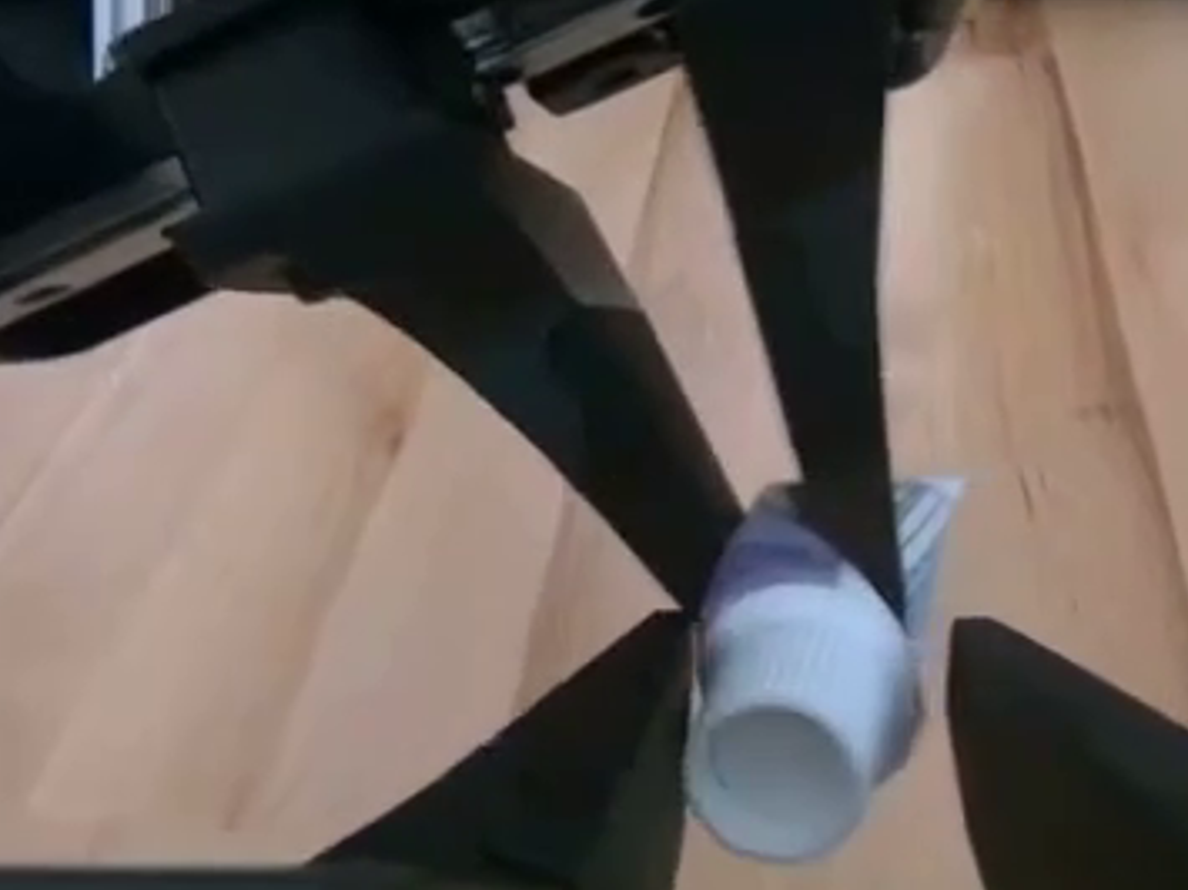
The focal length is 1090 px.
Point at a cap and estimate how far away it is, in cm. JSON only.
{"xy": [804, 724], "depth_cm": 8.8}
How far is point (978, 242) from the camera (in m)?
0.318
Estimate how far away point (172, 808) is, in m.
0.208
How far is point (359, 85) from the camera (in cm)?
10.1
